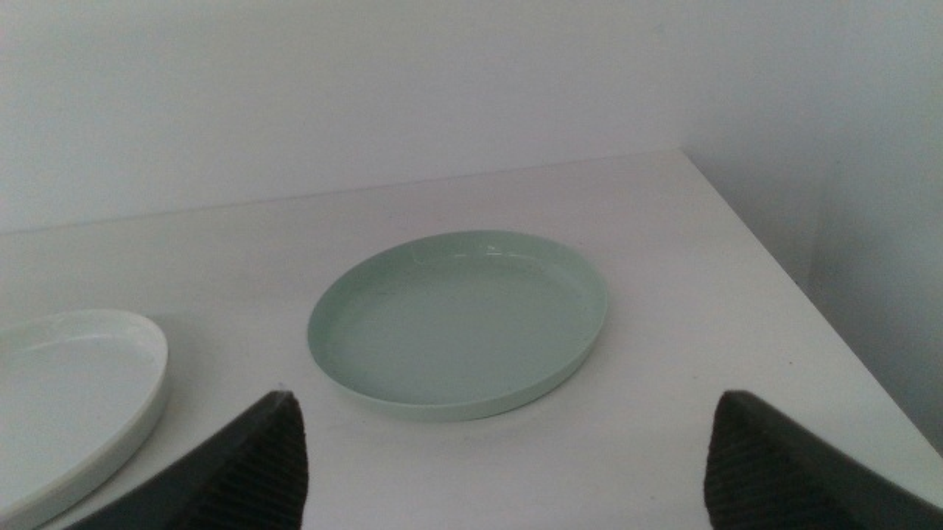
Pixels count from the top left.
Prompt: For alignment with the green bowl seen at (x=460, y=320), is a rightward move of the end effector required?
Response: no

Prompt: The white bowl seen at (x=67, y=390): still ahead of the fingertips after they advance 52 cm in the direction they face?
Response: no

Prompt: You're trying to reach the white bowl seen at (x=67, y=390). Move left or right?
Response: left

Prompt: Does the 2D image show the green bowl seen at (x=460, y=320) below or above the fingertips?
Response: above

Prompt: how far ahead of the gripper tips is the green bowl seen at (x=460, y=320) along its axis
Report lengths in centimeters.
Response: approx. 29.1 cm

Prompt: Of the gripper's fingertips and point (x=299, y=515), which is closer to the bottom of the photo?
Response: point (x=299, y=515)

